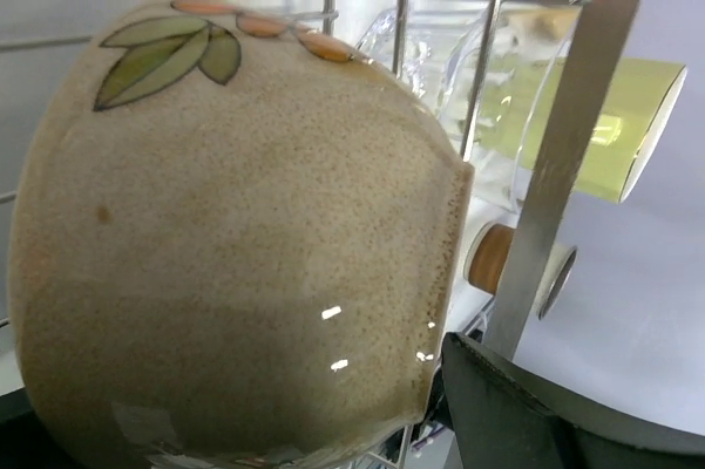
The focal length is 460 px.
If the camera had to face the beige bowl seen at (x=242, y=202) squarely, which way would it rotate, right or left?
Left
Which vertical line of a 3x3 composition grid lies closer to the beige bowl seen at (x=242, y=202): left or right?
Left
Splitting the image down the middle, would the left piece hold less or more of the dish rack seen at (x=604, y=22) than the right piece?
Less
